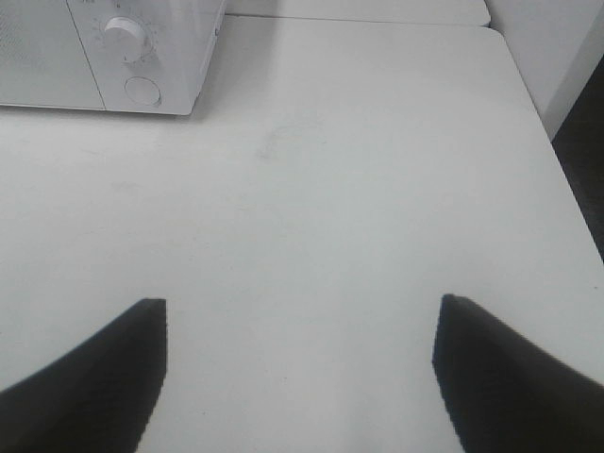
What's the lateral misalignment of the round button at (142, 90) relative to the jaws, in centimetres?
left: 15.7 centimeters
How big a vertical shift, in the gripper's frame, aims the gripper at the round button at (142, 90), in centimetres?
up: 1.2 centimeters
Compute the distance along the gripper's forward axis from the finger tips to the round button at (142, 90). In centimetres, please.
40.4 centimeters
